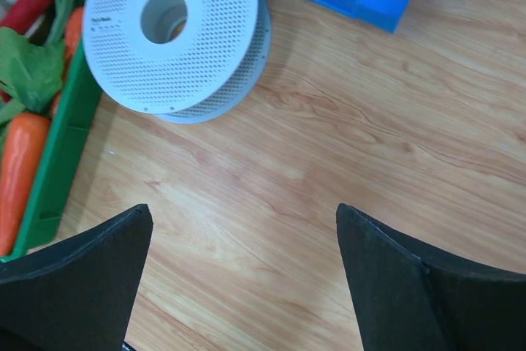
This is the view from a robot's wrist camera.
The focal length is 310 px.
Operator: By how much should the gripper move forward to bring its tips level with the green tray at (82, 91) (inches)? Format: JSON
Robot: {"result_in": 9.4}
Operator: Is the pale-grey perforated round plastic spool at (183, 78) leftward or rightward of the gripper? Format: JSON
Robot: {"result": "left"}
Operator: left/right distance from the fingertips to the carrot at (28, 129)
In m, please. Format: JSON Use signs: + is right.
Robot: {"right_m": -0.241}
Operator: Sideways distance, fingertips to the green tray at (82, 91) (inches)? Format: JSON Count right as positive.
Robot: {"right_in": -7.6}
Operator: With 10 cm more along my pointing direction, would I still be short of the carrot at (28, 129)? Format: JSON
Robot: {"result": true}
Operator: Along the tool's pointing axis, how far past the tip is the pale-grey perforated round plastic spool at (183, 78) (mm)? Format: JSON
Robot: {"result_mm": 190}
